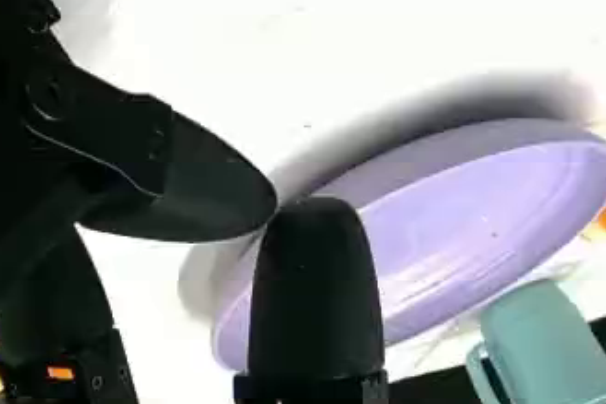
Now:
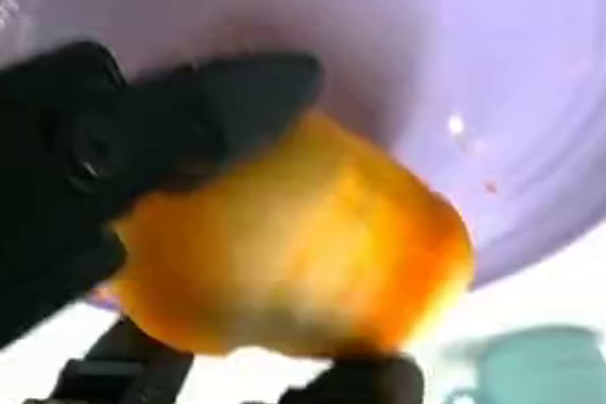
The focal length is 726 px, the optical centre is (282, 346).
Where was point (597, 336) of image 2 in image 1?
[556, 280]
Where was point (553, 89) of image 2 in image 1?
[529, 187]
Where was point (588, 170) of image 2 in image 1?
[553, 218]
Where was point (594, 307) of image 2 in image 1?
[551, 264]
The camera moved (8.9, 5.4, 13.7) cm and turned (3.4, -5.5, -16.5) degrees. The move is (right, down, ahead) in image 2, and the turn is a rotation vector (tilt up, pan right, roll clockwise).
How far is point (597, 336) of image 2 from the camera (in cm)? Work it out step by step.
In image 1: (556, 280)
Lens distortion: small
Corrected for the turn = (556, 280) rotated by (-3.4, 5.5, 16.5) degrees = (639, 415)
Parallax in y = 415 - 336 = 79 px
Pixels from centre = 415 - 346 = 69 px
Depth = (focal length × move down - pixels from centre × move ahead) / parallax = (726 × 5.4 - 69 × 13.7) / 79 = (3920.4 - 945.3) / 79 = 2975.1 / 79 = 37.7 cm
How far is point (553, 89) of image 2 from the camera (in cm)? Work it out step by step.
In image 1: (529, 187)
Lens distortion: small
Corrected for the turn = (529, 187) rotated by (-3.4, 5.5, 16.5) degrees = (637, 314)
Parallax in y = 314 - 89 = 225 px
Pixels from centre = 314 - 346 = -32 px
Depth = (focal length × move down - pixels from centre × move ahead) / parallax = (726 × 5.4 - (-32) × 13.7) / 225 = (3920.4 - (-438.4)) / 225 = 4358.8 / 225 = 19.4 cm
